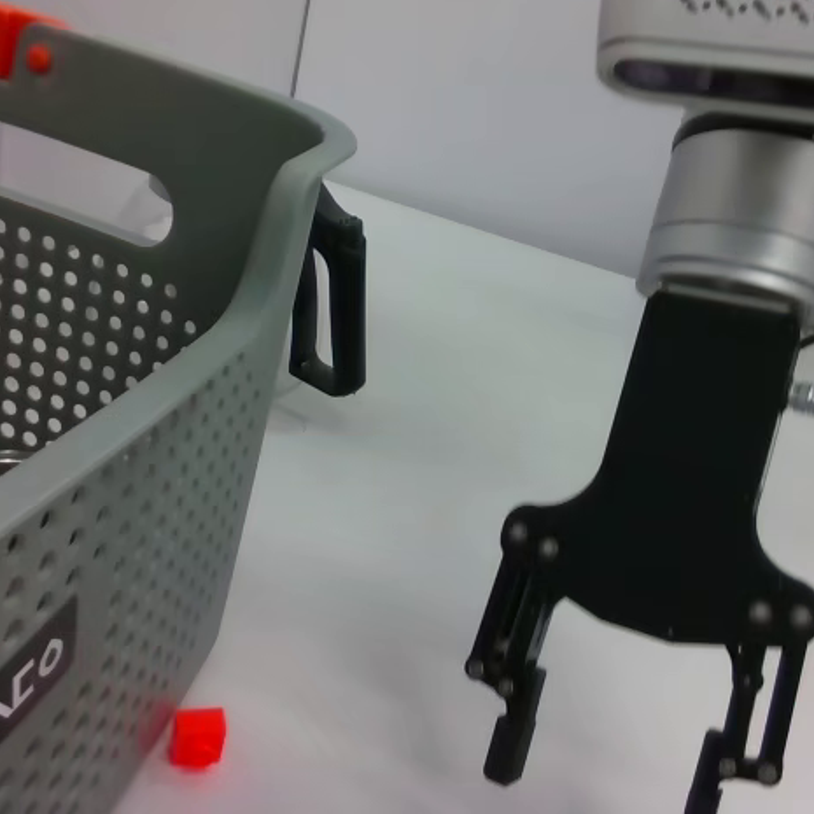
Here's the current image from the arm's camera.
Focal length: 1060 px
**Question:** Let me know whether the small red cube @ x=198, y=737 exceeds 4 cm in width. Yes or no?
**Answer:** No.

